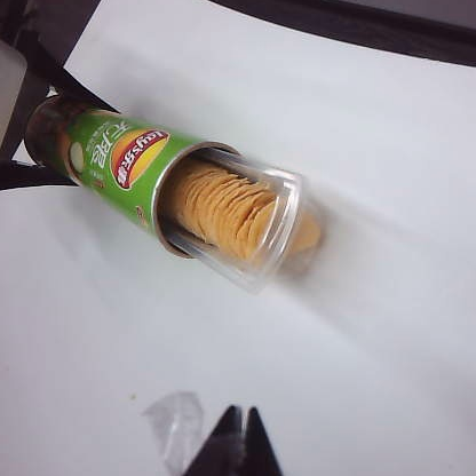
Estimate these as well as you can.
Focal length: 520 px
forward reach from the fingertips to the container near (x=251, y=228) ... 16 cm.
measured fingertip distance to the tub near (x=118, y=164) ... 25 cm.
the chips near (x=228, y=209) horizontal side vs hand ... Left.
fingertip plane to the chips near (x=228, y=209) ... 17 cm.
